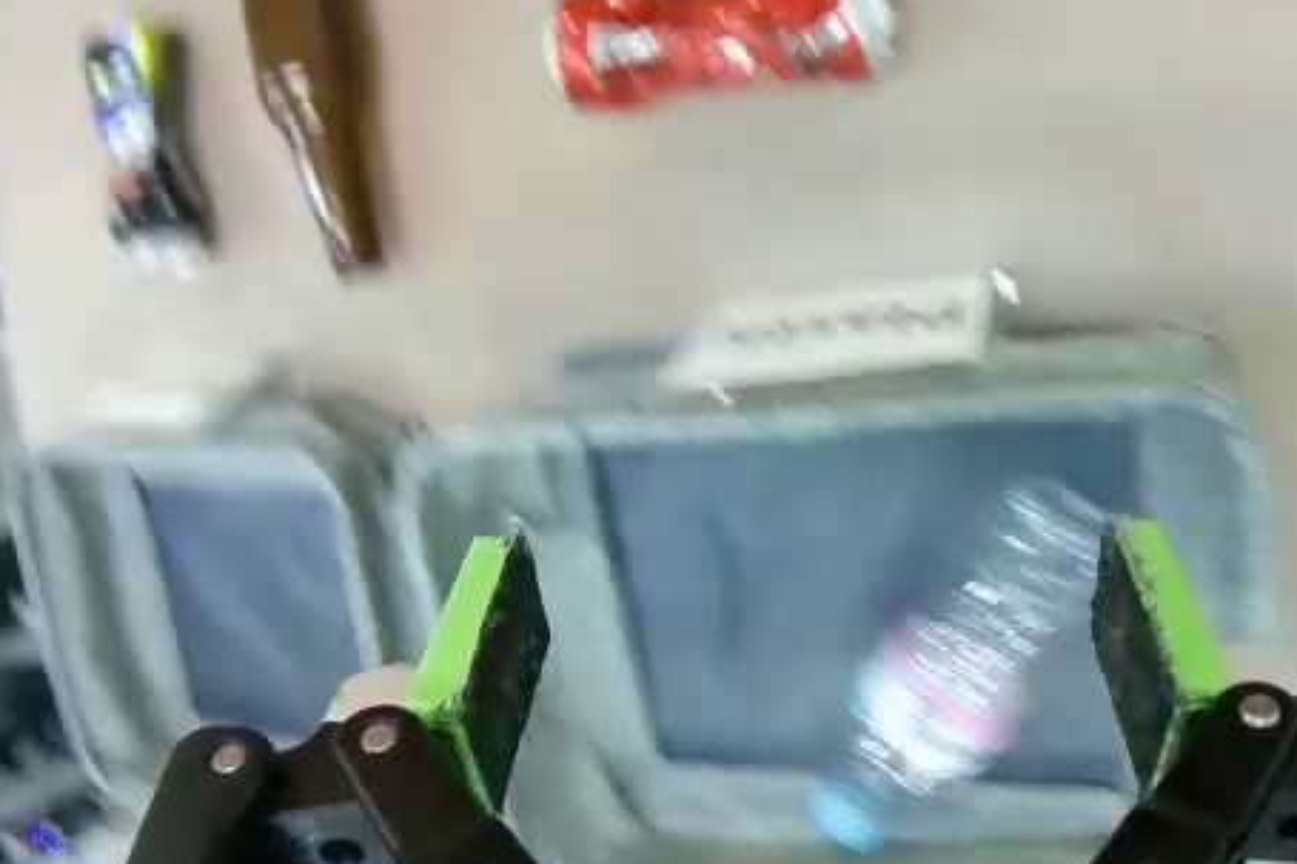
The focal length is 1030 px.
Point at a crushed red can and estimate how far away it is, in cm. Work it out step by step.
Pixel: (722, 35)
Edge pixels: (547, 46), (889, 3)
Size in the image = √((889 − 547)² + (46 − 3)²) = 345 px
Actual size ≈ 12.8 cm
Distance from the camera = focal length × actual size ÷ size in the image = 1030 × 12.8 ÷ 345 = 38.2 cm
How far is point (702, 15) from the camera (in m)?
0.365
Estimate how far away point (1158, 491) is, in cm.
35.3
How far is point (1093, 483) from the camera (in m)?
0.368
